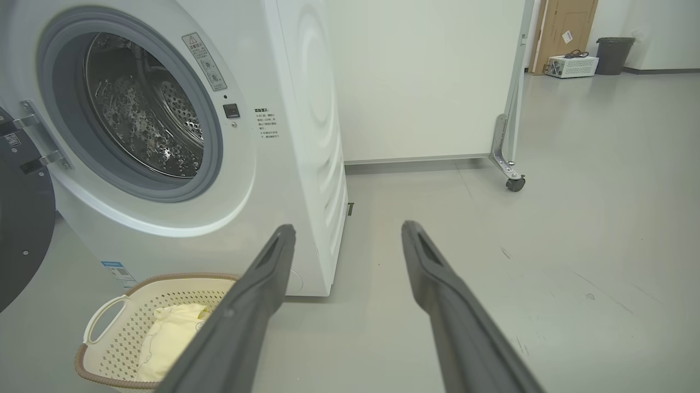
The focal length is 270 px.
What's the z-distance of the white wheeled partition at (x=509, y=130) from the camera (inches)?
40.6 inches
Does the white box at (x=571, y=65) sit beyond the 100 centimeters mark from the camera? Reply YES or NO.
YES
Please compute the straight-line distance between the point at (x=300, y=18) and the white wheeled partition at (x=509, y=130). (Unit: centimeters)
90.8 centimeters
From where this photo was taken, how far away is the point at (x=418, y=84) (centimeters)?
95.3 centimeters
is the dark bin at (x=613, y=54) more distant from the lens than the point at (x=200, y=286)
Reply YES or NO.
YES
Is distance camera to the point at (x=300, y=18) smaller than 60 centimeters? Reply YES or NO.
YES
